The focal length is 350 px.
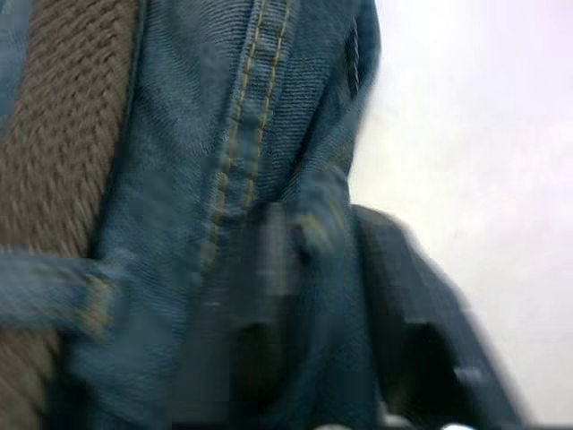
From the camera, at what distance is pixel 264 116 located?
3.82 inches

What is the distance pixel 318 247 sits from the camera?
0.074m

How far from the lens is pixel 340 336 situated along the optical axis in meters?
0.068

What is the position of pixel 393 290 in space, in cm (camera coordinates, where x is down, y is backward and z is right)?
(1.3, -6.1, 1.9)

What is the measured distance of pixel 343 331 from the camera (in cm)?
6.8

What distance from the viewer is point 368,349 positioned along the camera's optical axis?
67 mm

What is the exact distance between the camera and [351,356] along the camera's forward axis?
0.067 meters

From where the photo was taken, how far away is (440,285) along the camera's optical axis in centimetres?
6.5

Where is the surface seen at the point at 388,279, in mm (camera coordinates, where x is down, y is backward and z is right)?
(12, -63, 18)

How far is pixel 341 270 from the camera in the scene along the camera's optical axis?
7.3 centimetres

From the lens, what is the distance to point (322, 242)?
7.5cm
